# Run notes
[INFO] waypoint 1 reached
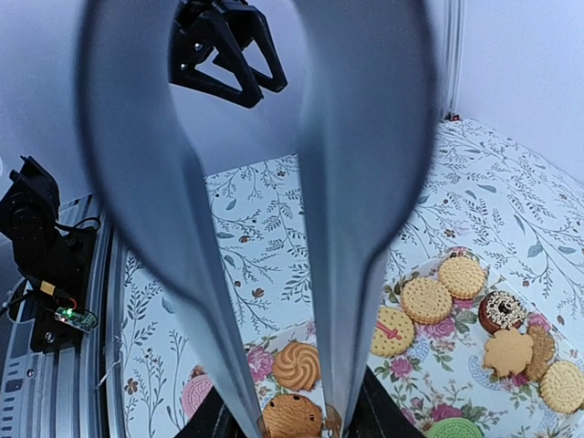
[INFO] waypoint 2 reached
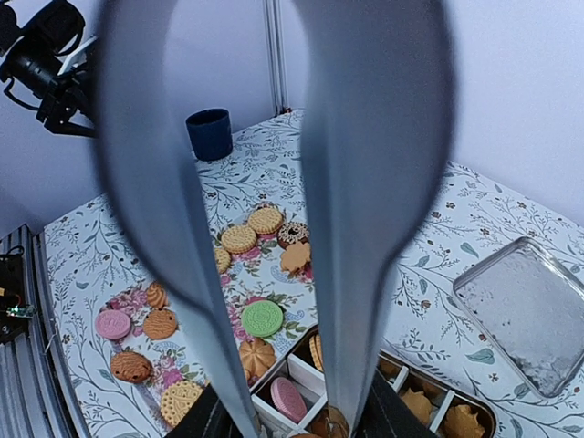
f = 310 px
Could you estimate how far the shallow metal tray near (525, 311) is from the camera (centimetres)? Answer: about 28.7 centimeters
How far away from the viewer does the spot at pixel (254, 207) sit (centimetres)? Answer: about 48.2 centimeters
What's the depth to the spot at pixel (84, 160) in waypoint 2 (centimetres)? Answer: about 55.4 centimeters
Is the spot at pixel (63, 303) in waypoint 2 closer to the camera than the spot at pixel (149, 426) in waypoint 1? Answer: no
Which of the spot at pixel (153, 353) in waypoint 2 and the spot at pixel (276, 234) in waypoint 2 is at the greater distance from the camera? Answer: the spot at pixel (276, 234) in waypoint 2
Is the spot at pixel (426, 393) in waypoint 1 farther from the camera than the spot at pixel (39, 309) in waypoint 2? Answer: no
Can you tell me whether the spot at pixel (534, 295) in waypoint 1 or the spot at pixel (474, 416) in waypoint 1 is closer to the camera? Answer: the spot at pixel (474, 416) in waypoint 1
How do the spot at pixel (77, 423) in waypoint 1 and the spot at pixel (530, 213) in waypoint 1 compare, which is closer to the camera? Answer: the spot at pixel (77, 423) in waypoint 1
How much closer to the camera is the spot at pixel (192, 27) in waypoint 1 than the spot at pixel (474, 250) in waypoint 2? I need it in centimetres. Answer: 18.8 centimeters
